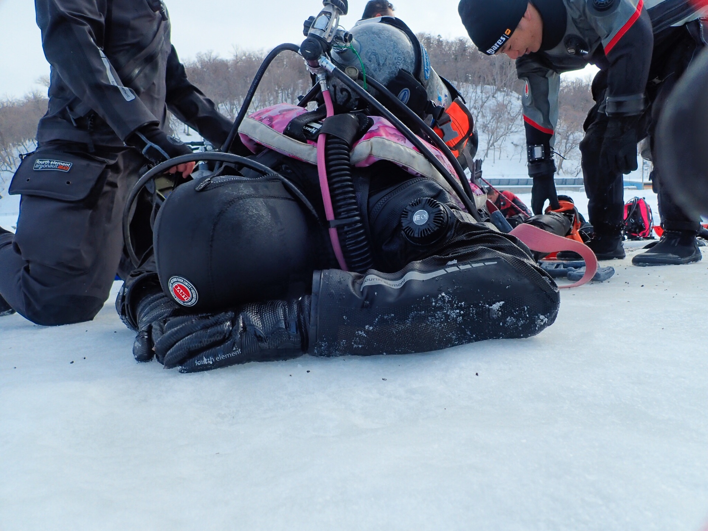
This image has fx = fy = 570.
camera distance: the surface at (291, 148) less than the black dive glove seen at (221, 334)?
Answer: No.
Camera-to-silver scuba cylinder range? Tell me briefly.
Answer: Roughly 48.4 inches.
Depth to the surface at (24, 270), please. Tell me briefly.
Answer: 53.0 inches, roughly.
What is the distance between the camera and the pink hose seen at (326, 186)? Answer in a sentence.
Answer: That's 37.3 inches.
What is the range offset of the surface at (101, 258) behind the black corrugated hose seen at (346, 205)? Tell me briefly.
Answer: Around 18.3 inches, I think.
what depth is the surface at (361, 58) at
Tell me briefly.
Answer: About 48.3 inches.
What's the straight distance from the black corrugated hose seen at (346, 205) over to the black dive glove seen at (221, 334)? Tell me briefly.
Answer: 11.7 inches or so.
